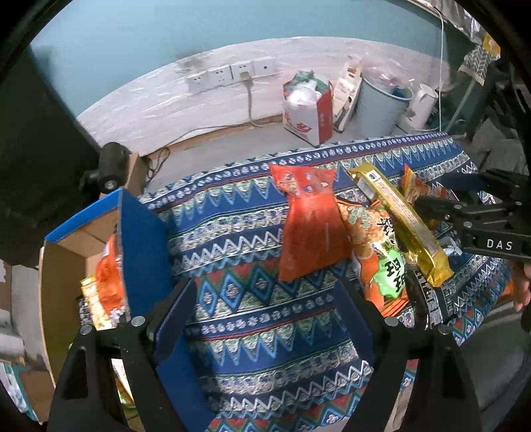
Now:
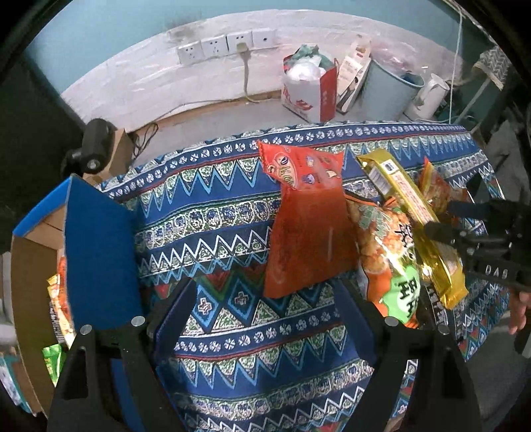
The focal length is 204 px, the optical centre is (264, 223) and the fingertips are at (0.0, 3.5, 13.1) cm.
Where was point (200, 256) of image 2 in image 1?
[228, 252]
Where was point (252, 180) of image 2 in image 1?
[265, 194]
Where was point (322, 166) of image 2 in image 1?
[317, 179]
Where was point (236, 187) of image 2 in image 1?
[253, 200]
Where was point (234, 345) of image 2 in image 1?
[256, 322]
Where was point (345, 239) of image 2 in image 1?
[339, 234]
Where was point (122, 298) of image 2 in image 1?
[160, 291]
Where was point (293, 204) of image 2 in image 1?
[298, 209]
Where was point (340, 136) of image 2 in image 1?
[332, 155]
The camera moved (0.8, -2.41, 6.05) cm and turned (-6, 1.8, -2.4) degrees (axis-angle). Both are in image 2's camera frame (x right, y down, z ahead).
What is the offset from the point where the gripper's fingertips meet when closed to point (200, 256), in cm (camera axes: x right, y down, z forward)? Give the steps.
Match in image 1: (228, 252)
Lens distortion: small
With the camera's turn undone = (228, 252) rotated by (6, -1.8, 2.4) degrees = (221, 229)
Parallax in y = 229 − 256 = -27 px
Pixels from centre = 229 − 223 = 6 px
Depth = (focal length × move down − pixels from centre × move ahead) / parallax = (204 × (-2.41) − 6 × 6.05) / (-27) = (-491.64 − 36.3) / (-27) = -527.94 / (-27) = 19.6 cm
Right of the camera ≈ -6.4 cm
Down from the camera ≈ 3.2 cm
From the fingertips = (right, down, depth) − fingertips = (-6.4, 3.2, 19.6) − (0.0, 3.5, 13.1) = (-6.4, -0.3, 6.5) cm
If I closed now, would that point be between the fingertips? no
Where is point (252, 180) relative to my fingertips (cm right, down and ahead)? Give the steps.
Match in image 1: (265, 194)
Lens distortion: small
With the camera's turn undone = (265, 194) rotated by (6, -1.8, 2.4) degrees = (260, 172)
Parallax in x = 260 − 252 = 8 px, too small to triangulate
Depth by eye ≈ 22.3 cm
Right of the camera = (x − centre x) × depth / focal length = (252 − 264) × 22.3 / 204 = -1.3 cm
Down from the camera = (y − centre y) × depth / focal length = (180 − 223) × 22.3 / 204 = -4.7 cm
From the fingertips = (right, down, depth) − fingertips = (-1.3, -4.7, 22.3) − (0.0, 3.5, 13.1) = (-1.3, -8.2, 9.2) cm
If I closed now, would that point be between the fingertips? no
